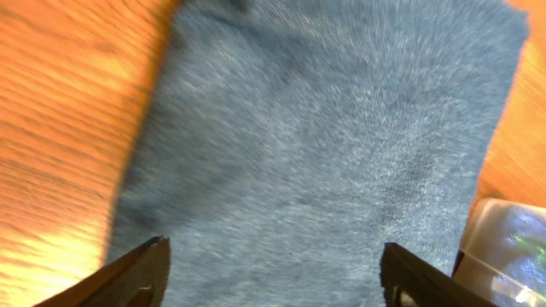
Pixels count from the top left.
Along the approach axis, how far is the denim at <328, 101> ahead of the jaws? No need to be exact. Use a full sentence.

The fingertips would draw level with the denim at <328, 101> after a forward move of 103 mm.

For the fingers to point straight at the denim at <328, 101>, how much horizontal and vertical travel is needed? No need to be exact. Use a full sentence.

Getting the TCP in line with the denim at <328, 101> takes 35 mm to the right and 24 mm up.

